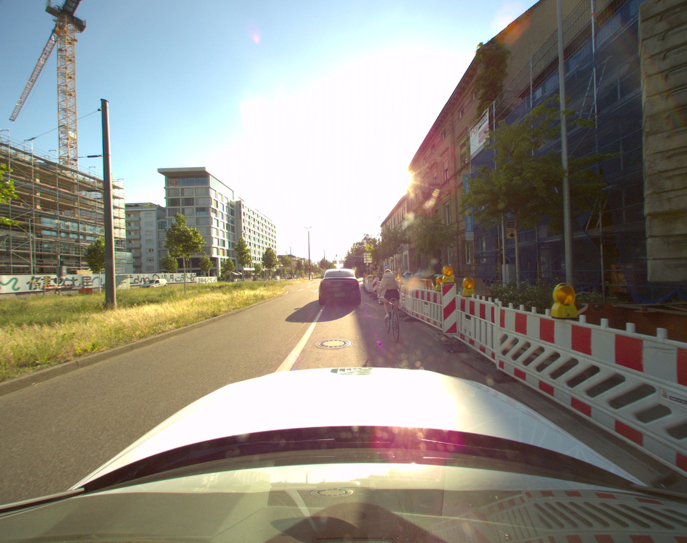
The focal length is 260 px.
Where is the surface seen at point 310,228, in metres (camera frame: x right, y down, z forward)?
(-8.93, -9.66, 60.07)

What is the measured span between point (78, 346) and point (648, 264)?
10.2 m

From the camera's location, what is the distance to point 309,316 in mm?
9072

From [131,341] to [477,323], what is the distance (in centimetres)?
701

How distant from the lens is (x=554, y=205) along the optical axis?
7941 mm

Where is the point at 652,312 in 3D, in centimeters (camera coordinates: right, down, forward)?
(425, 58, 360)

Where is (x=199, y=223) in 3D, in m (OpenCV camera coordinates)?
(-46.36, -14.35, 79.98)

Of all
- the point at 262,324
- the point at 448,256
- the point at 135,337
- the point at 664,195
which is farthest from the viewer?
the point at 448,256

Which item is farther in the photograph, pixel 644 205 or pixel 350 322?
pixel 350 322

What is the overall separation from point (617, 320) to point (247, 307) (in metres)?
11.1

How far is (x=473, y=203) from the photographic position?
9630 mm

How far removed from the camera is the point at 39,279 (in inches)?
1289

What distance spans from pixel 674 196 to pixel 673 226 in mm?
498

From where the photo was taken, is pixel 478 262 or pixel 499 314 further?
pixel 478 262

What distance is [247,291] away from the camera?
1700cm

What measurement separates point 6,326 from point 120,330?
3.27m

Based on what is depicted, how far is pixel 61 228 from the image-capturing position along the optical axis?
132 feet

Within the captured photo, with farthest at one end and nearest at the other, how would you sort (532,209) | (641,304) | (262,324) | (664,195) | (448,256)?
1. (448,256)
2. (532,209)
3. (262,324)
4. (641,304)
5. (664,195)

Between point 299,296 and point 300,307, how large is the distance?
234 inches

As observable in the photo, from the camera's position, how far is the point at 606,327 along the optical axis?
90.2 inches

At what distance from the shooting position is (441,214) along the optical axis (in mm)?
24556

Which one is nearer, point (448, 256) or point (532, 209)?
point (532, 209)

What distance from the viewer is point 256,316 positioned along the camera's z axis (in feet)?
29.9
